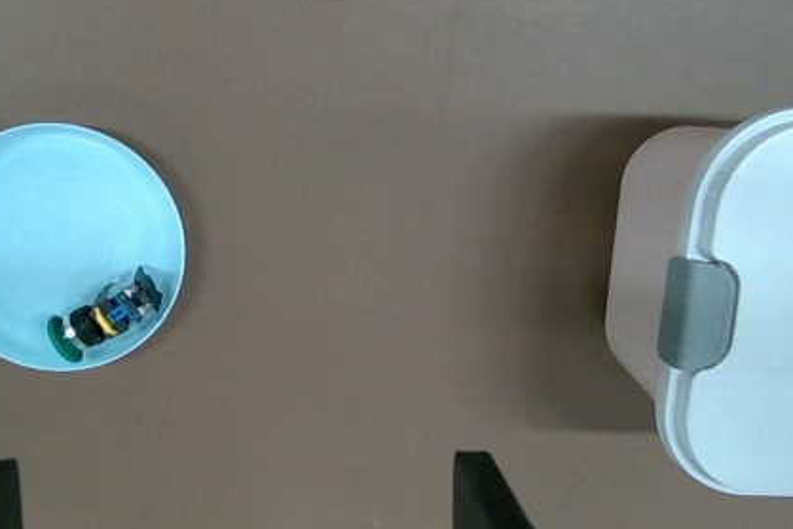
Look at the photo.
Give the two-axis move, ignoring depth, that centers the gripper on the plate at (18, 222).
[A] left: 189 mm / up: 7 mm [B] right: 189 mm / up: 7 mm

[A] left: 189 mm / up: 7 mm

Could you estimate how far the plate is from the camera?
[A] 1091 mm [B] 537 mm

[B] 537 mm

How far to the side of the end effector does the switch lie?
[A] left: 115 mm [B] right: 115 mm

[A] left: 115 mm

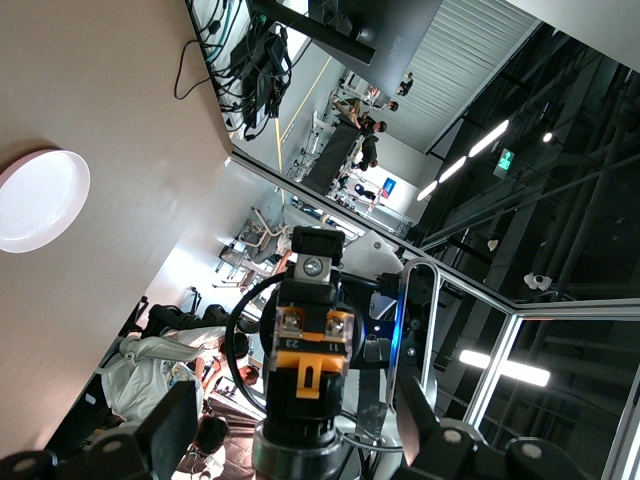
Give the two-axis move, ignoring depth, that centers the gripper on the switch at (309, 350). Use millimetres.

Right: 3 mm / up: 6 mm.

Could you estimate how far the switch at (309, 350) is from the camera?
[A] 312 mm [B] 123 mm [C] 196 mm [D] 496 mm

[C] 196 mm

